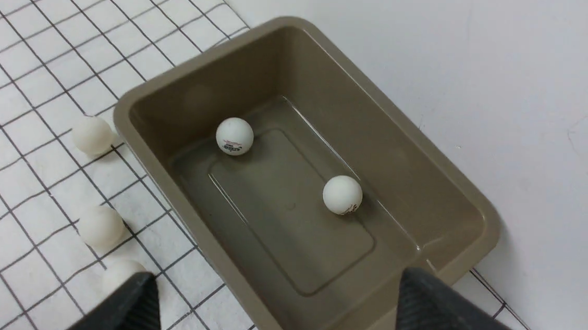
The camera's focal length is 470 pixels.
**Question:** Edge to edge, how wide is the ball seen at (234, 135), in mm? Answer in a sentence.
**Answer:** To fit around the ball seen at (234, 135), the fingers should spread 40 mm.

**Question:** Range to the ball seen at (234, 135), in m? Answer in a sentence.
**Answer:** The estimated depth of the ball seen at (234, 135) from the camera is 0.496 m.

